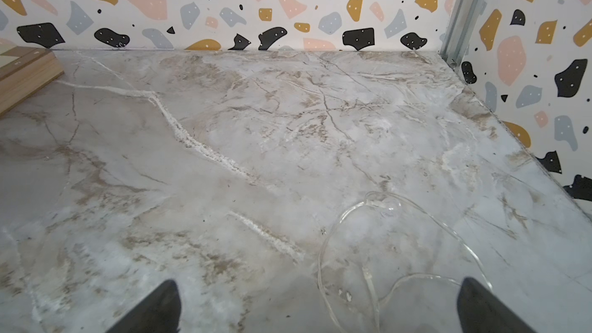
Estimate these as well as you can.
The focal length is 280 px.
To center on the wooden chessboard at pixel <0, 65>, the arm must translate left.
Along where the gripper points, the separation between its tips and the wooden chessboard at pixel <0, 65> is 0.236 m.
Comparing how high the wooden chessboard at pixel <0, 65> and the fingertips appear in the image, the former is higher.
